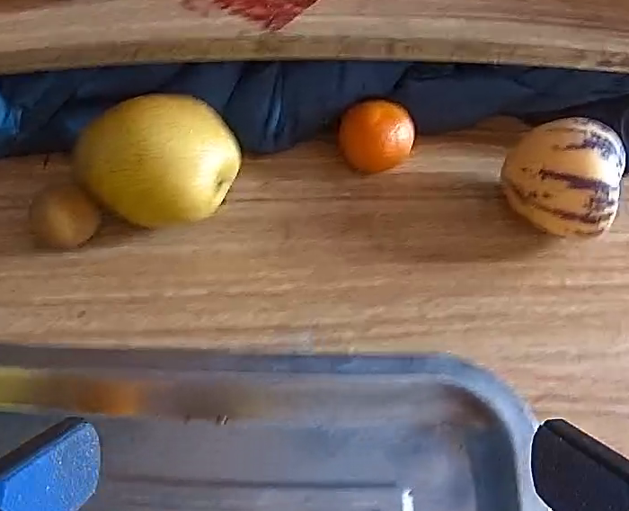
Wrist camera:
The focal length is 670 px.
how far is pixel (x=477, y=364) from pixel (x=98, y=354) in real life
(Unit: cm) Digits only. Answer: 14.0
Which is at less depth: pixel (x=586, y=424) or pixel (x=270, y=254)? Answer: pixel (x=586, y=424)
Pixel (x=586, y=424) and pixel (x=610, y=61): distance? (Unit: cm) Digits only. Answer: 15.9
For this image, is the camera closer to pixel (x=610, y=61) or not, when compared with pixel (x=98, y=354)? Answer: No
